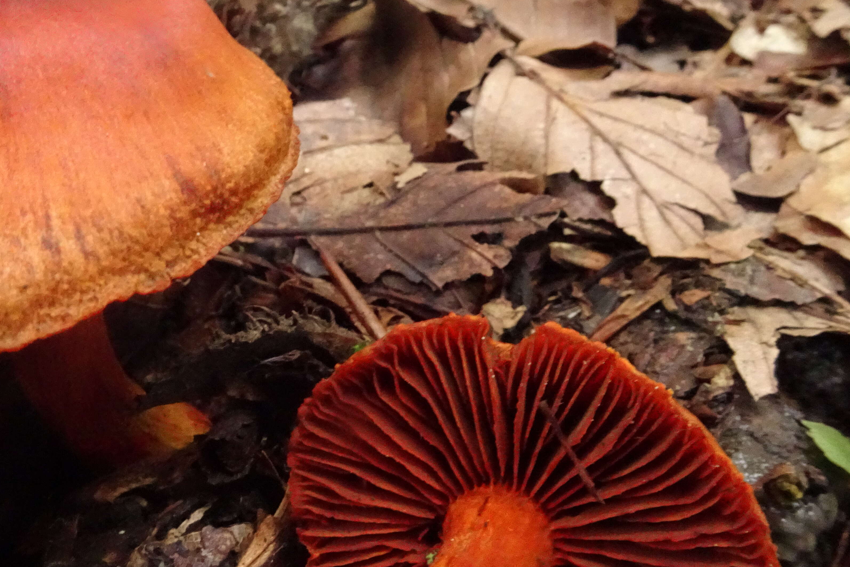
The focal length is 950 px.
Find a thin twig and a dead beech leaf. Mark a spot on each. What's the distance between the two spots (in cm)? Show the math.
Thin twig: pixel (377, 228), depth: about 11.8 cm
Dead beech leaf: pixel (614, 155), depth: about 12.3 cm
Difference in the image plane: about 3.3 cm
Depth difference = 12.3 - 11.8 = 0.5 cm
Straight-line distance = sqrt(difference in the image plane^2 + depth difference^2) = sqrt(3.3^2 + 0.5^2) = 3.3 cm
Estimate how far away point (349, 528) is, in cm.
9.5
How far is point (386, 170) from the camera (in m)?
0.128
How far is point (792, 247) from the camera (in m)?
0.115
